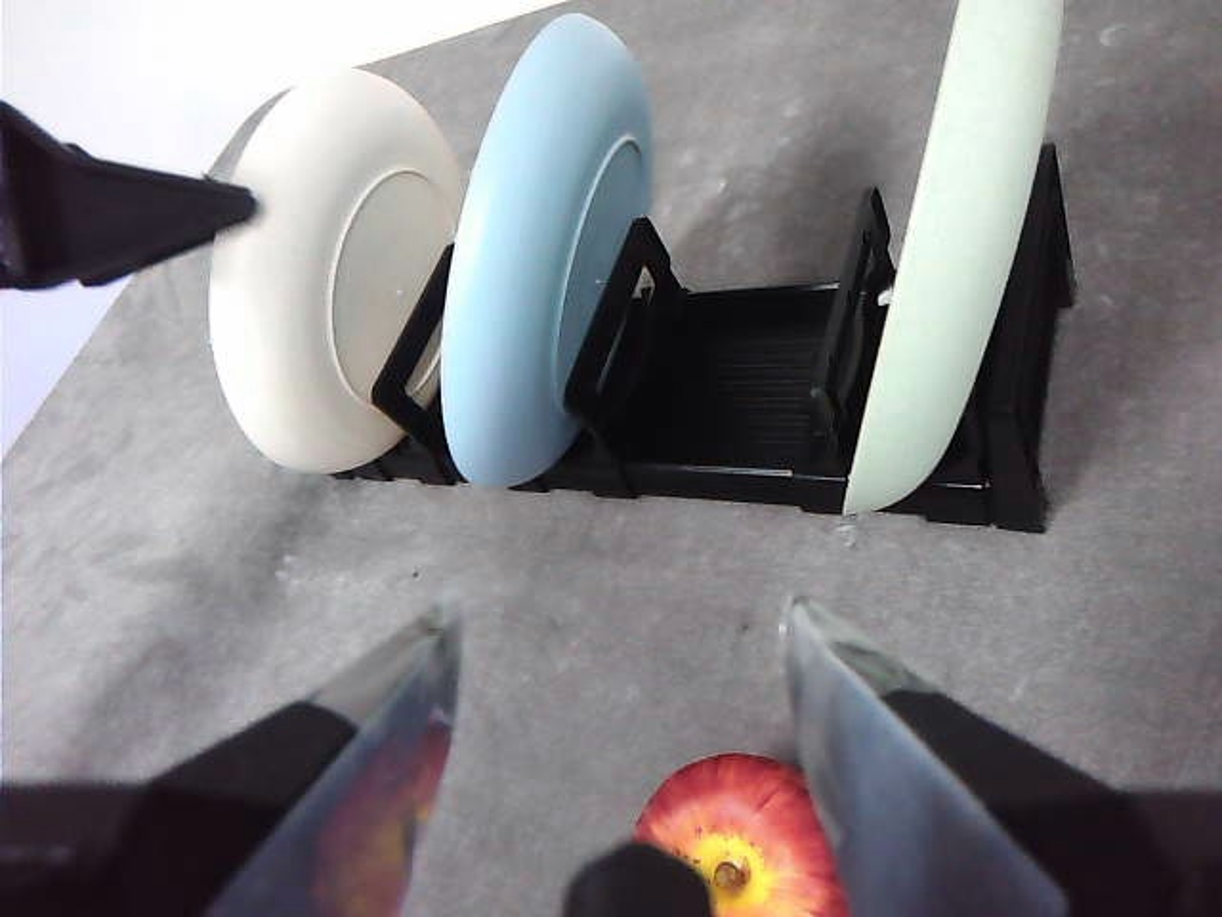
(1) What is the real-world size of the plate near (350, 170) at its longest?
Solution: 19 cm
(2) Out of the plate near (350, 170) and the apple near (736, 816), which one is the farther away?
Solution: the plate
